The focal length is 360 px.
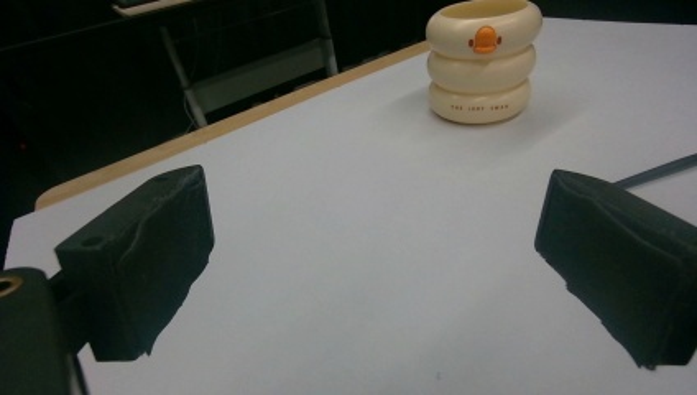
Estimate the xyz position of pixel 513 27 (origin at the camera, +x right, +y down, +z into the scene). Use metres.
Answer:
(0.141, -0.145, 0.302)

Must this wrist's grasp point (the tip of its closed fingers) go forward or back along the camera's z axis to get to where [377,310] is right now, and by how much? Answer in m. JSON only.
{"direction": "forward", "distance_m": 0.097}

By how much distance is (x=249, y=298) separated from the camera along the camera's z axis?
0.230 meters

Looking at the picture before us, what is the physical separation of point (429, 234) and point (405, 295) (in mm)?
54

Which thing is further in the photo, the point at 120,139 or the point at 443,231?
the point at 120,139

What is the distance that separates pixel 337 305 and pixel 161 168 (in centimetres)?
28.6

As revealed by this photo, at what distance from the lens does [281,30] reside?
181.0 cm

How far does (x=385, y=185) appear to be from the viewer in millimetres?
306

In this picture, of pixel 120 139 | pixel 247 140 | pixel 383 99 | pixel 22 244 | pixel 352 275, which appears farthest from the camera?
pixel 120 139

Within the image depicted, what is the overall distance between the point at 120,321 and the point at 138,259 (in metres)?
0.011

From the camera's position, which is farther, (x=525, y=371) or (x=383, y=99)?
(x=383, y=99)

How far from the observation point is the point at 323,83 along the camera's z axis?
1.941 ft

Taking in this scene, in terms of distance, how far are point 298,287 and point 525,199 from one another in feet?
0.577

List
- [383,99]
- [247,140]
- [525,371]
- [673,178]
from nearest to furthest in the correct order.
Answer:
[525,371]
[673,178]
[247,140]
[383,99]

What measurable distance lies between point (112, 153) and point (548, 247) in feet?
6.023

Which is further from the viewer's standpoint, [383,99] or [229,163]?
[383,99]

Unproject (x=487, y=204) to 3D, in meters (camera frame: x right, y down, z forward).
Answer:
(0.104, 0.005, 0.266)

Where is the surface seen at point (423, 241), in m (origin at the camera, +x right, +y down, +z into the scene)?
(0.052, 0.030, 0.247)

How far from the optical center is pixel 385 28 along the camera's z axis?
2670 millimetres

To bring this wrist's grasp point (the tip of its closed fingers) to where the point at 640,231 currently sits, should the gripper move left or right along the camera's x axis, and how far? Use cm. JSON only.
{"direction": "right", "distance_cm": 4.4}

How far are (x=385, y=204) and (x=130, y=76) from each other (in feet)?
5.299

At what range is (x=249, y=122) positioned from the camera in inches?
19.82

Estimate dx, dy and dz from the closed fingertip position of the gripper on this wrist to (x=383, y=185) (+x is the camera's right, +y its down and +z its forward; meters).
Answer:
(0.020, -0.013, 0.194)

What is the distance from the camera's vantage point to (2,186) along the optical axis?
129.1 centimetres

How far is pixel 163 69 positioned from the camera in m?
1.547

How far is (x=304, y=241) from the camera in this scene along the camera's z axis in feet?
0.869

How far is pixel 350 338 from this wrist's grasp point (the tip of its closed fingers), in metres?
0.114
